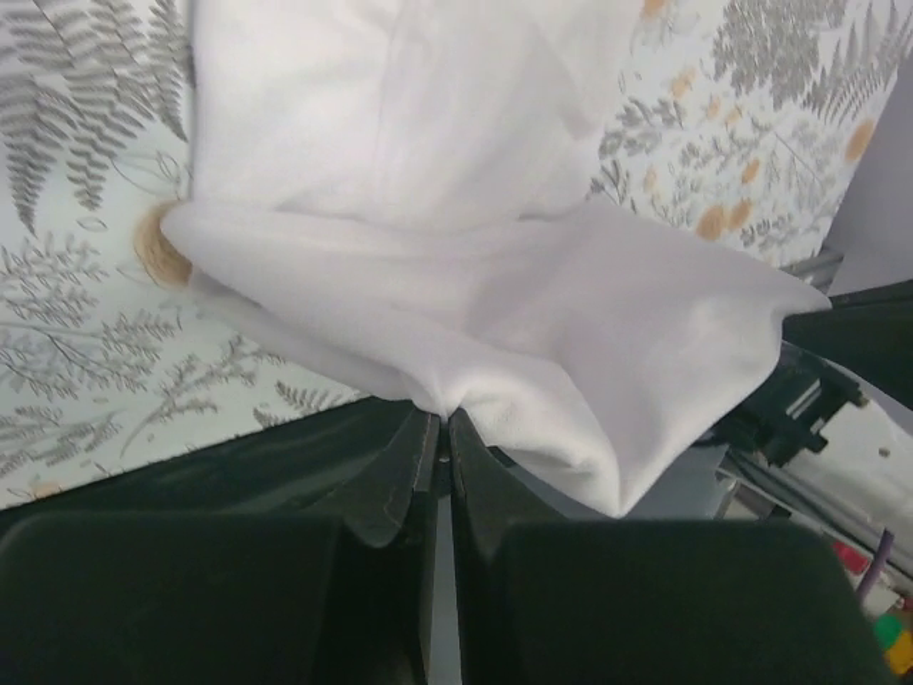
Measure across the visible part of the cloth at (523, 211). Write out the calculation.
Physical size ≈ 25.5 cm
Opposite edges: (194, 50), (777, 336)
Size in the image = √((777 - 194)² + (336 - 50)²) = 649 px
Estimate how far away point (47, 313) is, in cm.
22.7
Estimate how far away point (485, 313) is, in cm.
27.4
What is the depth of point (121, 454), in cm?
27.6
